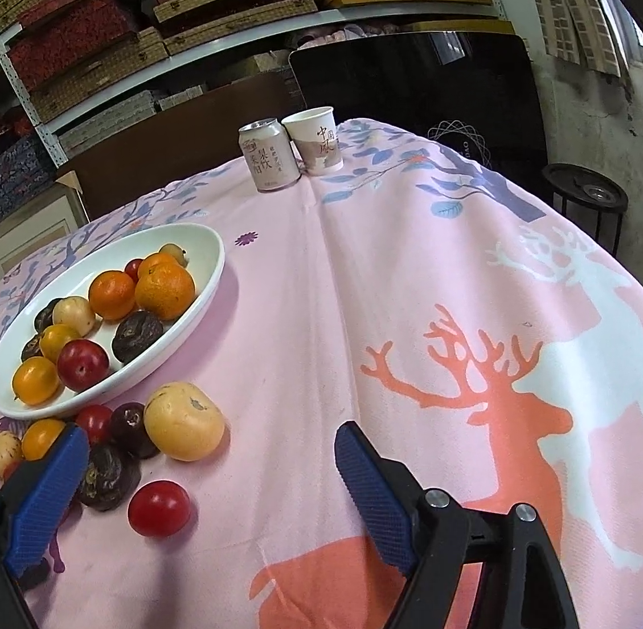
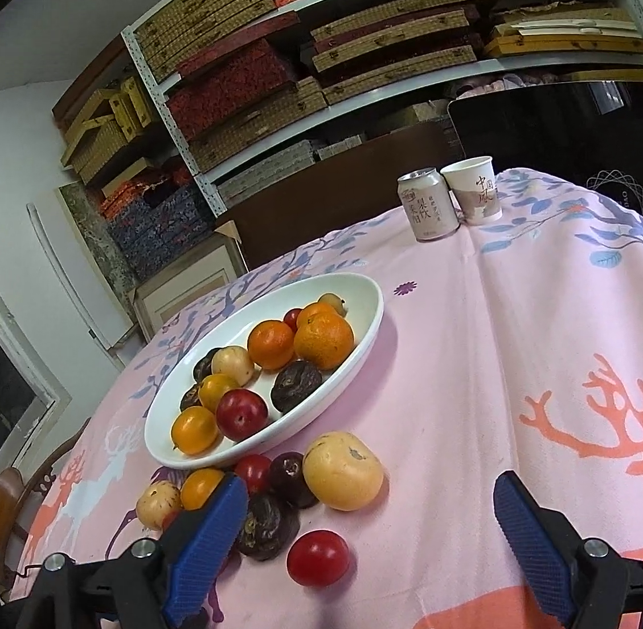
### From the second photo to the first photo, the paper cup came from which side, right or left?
right

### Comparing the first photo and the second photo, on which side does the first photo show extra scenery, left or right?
right

